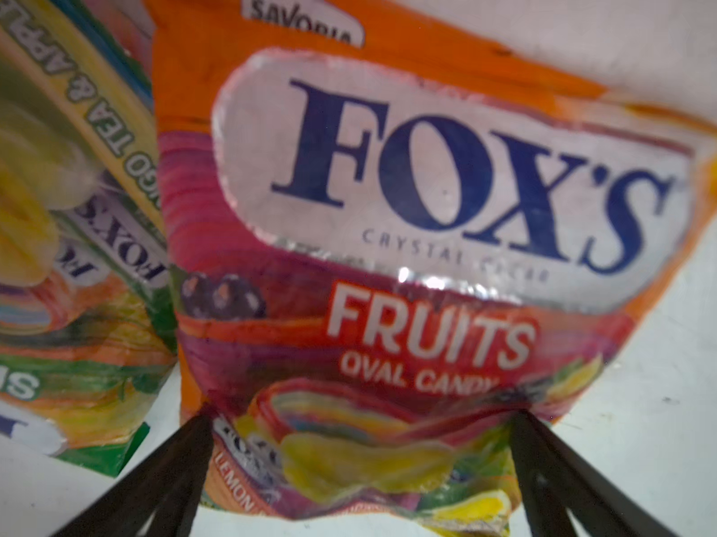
Input: Give the depth of the orange pouch at (387, 186) relative to the camera. No need to be exact. Spell it out.
Output: six centimetres
Input: Give the depth of the surface at (648, 375) relative to the camera. No need to be exact. Spell it out.
Output: ten centimetres
Input: Give the depth of the surface at (268, 428) relative to the camera. No need to be exact. Spell it out.
Output: eight centimetres
Input: Give the depth of the surface at (535, 500) relative to the camera. No need to be exact. Spell it out.
Output: eight centimetres
Input: Give the depth of the surface at (79, 505) relative to the camera. No need to be exact. Spell it out.
Output: sixteen centimetres
Input: Give the depth of the surface at (410, 380) relative to the camera. No need to be exact. Spell it out.
Output: seven centimetres
Input: Give me the range from the camera to the surface at (76, 406). No need to be exact. Spell it out.
Output: ten centimetres
